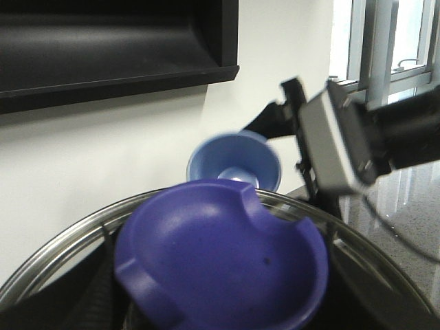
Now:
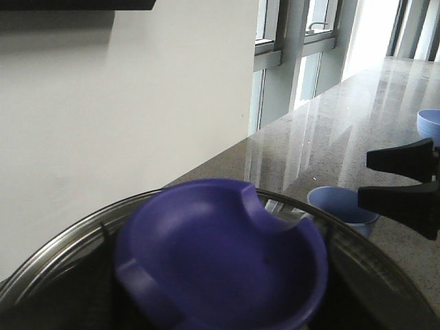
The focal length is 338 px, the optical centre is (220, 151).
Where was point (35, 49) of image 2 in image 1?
[155, 113]
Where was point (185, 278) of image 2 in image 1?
moved
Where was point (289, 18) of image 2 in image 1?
[373, 59]
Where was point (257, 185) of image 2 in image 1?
hidden
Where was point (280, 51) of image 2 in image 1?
[365, 91]
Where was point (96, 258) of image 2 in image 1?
on the gripper
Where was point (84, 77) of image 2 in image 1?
[186, 130]
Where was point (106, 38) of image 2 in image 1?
[202, 101]
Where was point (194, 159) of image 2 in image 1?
hidden
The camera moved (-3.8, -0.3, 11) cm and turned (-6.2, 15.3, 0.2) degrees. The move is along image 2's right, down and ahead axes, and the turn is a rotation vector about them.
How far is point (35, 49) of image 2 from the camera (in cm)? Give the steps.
Same point in image 1: (155, 113)
Lens distortion: small
Without the rotation = (155, 113) rotated by (6.2, -15.3, -0.2) degrees = (51, 70)
Parallax in y = 70 - 49 = 21 px
Pixels from centre = 70 - 151 = -81 px
Depth = (focal length · move down - pixels from centre · move ahead) / parallax = (338 · (-0.3) - (-81) · 11) / 21 = (-101.4 - (-891)) / 21 = 789.6 / 21 = 37.6 cm
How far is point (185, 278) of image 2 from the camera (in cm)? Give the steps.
Same point in image 1: it moved, so can't triangulate
Depth ≈ 10.4 cm
